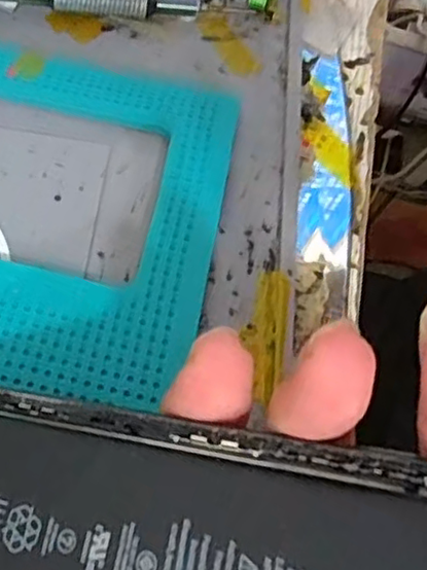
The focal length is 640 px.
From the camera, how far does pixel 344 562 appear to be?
121 mm

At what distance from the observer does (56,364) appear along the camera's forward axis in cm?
17.4

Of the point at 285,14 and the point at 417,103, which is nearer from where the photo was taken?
the point at 285,14

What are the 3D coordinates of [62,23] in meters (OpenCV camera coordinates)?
(-0.055, -0.097, 0.224)

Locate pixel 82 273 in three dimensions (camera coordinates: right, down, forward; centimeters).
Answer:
(-4.0, -0.4, 19.1)

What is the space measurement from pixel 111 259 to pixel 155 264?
0.015m

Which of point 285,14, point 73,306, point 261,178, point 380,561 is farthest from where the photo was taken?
point 285,14

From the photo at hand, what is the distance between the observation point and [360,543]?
12.1cm

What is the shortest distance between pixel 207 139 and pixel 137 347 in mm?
74

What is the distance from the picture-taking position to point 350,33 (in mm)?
252

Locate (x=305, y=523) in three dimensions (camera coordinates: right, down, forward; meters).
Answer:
(0.015, 0.042, 0.125)

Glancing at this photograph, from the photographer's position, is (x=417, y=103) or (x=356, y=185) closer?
(x=356, y=185)

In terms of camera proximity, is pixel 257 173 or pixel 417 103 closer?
pixel 257 173

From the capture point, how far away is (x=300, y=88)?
9.16 inches

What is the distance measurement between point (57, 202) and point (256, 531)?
0.381ft

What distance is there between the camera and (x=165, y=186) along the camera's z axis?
20.2 centimetres

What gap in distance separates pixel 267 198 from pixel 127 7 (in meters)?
0.087

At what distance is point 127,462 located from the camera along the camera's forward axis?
13.7cm

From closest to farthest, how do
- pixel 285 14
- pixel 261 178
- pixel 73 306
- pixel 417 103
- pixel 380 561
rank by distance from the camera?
1. pixel 380 561
2. pixel 73 306
3. pixel 261 178
4. pixel 285 14
5. pixel 417 103

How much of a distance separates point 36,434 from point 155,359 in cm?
4.5

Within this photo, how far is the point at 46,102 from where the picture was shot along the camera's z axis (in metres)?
0.209

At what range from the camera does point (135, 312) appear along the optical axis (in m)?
0.184

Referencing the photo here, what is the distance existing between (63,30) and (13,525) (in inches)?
6.65
